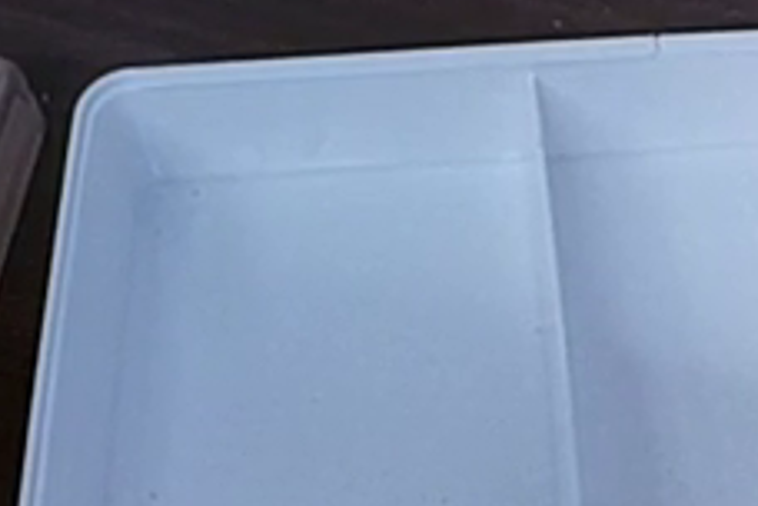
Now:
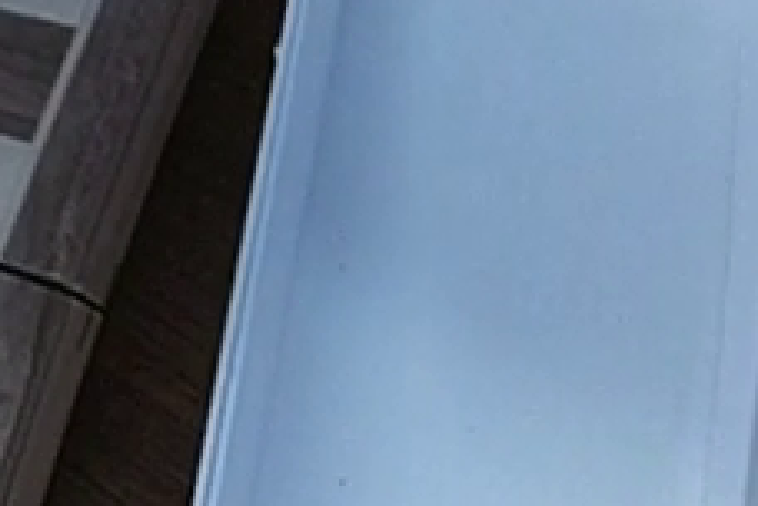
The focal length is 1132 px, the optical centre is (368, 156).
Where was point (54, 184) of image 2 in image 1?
out of view
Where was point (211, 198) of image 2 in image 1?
[1, 489]
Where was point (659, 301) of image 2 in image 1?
out of view
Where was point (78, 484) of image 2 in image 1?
out of view
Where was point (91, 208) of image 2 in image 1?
out of view
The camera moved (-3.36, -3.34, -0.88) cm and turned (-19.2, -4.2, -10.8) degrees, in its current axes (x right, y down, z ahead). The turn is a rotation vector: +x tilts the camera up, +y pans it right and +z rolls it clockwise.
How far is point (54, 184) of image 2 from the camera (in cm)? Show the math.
Match in image 1: out of view, so can't triangulate
Depth ≈ 24.3 cm
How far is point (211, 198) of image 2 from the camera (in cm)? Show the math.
Match in image 1: (1, 489)
Lens distortion: too large to triangulate
Depth ≈ 26.7 cm
